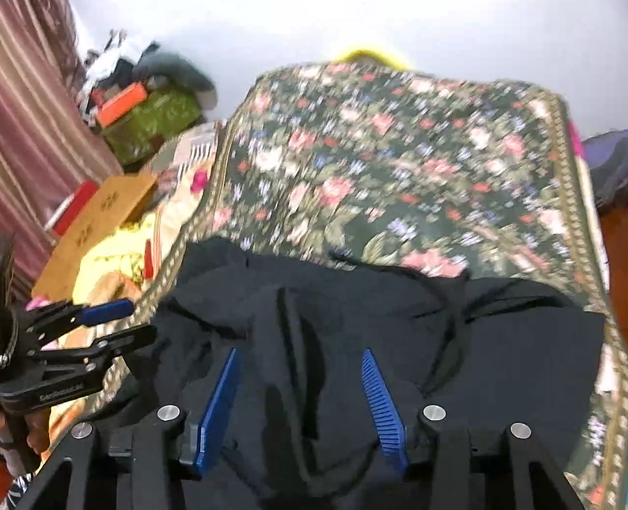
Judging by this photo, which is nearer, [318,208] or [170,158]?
[318,208]

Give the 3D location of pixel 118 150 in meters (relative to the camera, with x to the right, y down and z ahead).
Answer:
(-1.113, -0.632, 1.407)

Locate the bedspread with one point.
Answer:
(405, 162)

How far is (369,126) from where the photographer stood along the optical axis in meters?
0.524

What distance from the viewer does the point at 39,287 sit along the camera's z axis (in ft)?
2.103

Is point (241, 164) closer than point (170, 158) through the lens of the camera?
Yes

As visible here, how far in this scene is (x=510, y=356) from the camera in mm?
182

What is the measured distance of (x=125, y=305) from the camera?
0.233 m

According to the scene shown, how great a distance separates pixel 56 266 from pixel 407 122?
1.001 meters

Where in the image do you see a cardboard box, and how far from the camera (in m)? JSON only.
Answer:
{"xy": [111, 206], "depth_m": 0.747}

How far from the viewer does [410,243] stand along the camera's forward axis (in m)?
0.289

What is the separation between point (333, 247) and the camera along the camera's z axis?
0.324 metres

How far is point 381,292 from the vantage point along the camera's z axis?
250 mm

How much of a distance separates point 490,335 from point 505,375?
0.035 metres

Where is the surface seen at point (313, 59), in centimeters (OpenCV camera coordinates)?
(1.0, -92.1, 120.9)

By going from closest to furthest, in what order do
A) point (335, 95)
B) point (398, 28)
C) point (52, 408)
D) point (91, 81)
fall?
point (52, 408) → point (335, 95) → point (398, 28) → point (91, 81)

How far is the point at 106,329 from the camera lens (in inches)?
16.39

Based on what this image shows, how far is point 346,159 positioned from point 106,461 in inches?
16.67
